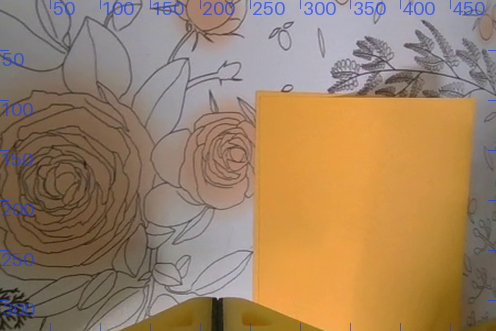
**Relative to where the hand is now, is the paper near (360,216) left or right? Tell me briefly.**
Right, judging by the image.

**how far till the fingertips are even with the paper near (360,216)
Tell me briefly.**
Roughly 4.9cm.

